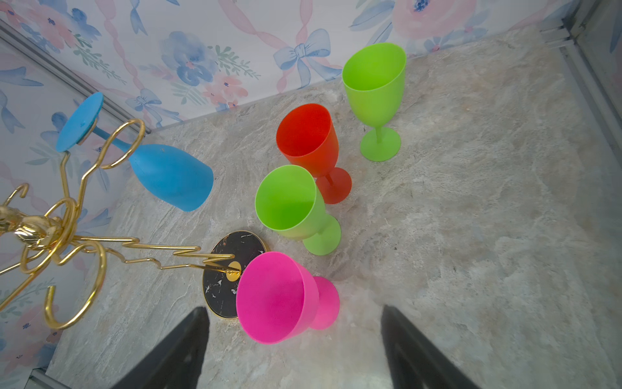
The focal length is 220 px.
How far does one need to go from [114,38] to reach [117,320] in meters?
0.65

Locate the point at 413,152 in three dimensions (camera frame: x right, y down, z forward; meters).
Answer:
(0.215, -0.073, 0.402)

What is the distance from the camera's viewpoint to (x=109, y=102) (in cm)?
74.7

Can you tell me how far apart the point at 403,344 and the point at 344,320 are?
0.30 meters

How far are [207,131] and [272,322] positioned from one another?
1.951 feet

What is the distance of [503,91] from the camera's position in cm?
38.2

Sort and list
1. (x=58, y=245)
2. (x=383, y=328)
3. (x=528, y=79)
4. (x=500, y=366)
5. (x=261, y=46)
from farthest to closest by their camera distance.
(x=261, y=46)
(x=528, y=79)
(x=500, y=366)
(x=58, y=245)
(x=383, y=328)

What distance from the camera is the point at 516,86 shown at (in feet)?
1.24

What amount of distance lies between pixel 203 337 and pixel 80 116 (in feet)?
1.00

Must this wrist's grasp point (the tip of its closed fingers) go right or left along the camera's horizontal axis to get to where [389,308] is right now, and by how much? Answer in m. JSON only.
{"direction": "right", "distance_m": 0.037}

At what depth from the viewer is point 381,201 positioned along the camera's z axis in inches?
15.32

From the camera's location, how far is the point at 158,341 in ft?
1.49

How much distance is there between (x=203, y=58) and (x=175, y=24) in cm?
8.3

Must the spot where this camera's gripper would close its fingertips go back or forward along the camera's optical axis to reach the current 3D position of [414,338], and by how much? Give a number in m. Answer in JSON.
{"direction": "back", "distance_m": 0.024}

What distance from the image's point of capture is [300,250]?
1.355 ft

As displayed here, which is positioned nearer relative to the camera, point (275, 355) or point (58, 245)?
point (58, 245)

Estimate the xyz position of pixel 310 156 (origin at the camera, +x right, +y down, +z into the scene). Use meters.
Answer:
(0.017, -0.047, 0.286)

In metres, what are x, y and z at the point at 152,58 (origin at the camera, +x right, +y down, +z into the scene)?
(-0.391, -0.344, 0.589)

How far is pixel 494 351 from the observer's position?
0.27 m

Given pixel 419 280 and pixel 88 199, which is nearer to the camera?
pixel 419 280

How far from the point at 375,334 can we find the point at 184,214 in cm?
50.8

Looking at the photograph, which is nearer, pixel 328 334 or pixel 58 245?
pixel 58 245

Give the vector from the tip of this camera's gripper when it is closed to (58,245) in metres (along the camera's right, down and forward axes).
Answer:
(-0.212, -0.009, 0.097)

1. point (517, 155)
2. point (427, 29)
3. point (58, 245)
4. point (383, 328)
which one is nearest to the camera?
point (383, 328)

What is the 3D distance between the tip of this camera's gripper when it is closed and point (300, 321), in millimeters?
135

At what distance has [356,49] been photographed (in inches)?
19.81

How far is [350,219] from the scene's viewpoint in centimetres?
39.8
